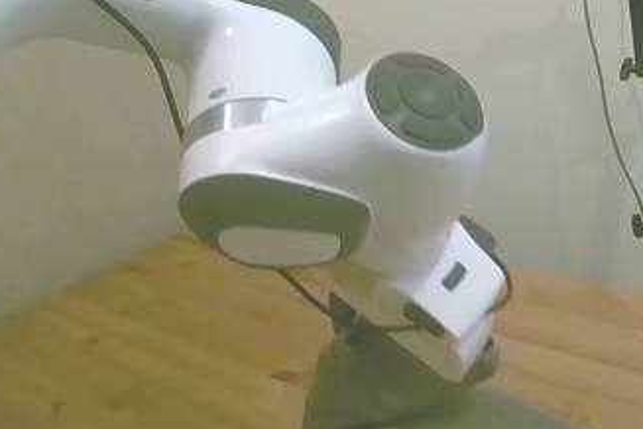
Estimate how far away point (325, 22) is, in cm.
50.0
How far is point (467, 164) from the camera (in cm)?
41.7
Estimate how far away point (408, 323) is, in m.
0.564
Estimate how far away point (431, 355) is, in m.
0.571
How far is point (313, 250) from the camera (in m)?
0.440
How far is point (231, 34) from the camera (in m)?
0.472
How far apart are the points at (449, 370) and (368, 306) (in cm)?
7.5
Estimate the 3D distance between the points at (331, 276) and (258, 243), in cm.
17.3
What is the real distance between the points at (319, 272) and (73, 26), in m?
0.268
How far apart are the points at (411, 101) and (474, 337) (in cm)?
20.7
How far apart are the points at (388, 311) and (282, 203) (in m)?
0.196
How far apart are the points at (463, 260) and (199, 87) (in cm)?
21.1
